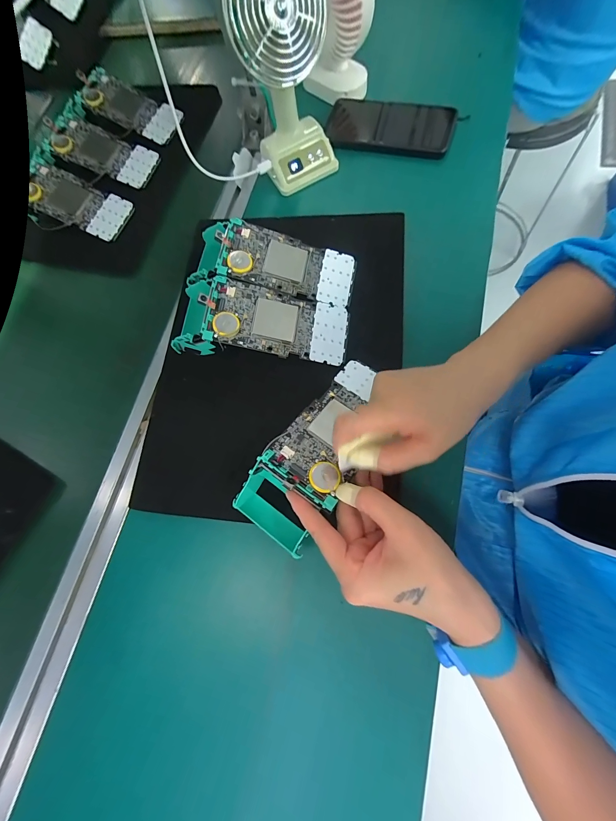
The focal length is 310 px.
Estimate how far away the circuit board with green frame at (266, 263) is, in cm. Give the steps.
Edge pixels: (203, 245), (353, 277)
Actual span ≈ 15.8 cm
Span in pixels = √((353 − 203)² + (277 − 245)²) = 153 px
Depth = focal length × actual span / span in pixels = 310 × 15.8 / 153 = 32.0 cm
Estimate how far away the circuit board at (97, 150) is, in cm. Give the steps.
Edge pixels: (53, 132), (153, 173)
Actual span ≈ 15.0 cm
Span in pixels = √((153 − 53)² + (173 − 132)²) = 108 px
Depth = focal length × actual span / span in pixels = 310 × 15.0 / 108 = 43.1 cm
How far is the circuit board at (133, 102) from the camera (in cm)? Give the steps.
Edge pixels: (85, 84), (174, 132)
Actual span ≈ 14.7 cm
Span in pixels = √((174 − 85)² + (132 − 84)²) = 101 px
Depth = focal length × actual span / span in pixels = 310 × 14.7 / 101 = 45.1 cm
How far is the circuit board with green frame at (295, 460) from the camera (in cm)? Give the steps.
Edge pixels: (375, 371), (259, 529)
Actual span ≈ 17.0 cm
Span in pixels = √((375 − 259)² + (529 − 371)²) = 196 px
Depth = focal length × actual span / span in pixels = 310 × 17.0 / 196 = 26.9 cm
